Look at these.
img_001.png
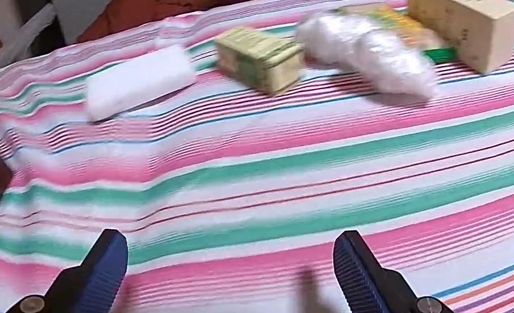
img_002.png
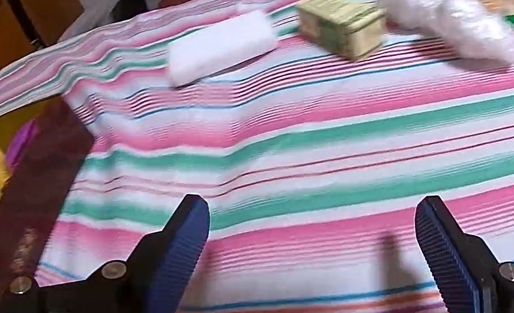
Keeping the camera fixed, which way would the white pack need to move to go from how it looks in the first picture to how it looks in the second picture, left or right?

Right

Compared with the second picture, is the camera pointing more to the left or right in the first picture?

Right

